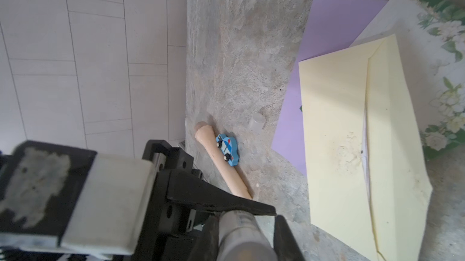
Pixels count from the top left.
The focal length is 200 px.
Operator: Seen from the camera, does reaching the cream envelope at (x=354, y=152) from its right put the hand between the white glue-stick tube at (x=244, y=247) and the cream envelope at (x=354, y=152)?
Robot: no
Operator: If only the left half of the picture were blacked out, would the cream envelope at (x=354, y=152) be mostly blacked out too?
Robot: no
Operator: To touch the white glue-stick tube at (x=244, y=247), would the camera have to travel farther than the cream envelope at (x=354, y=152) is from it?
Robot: no
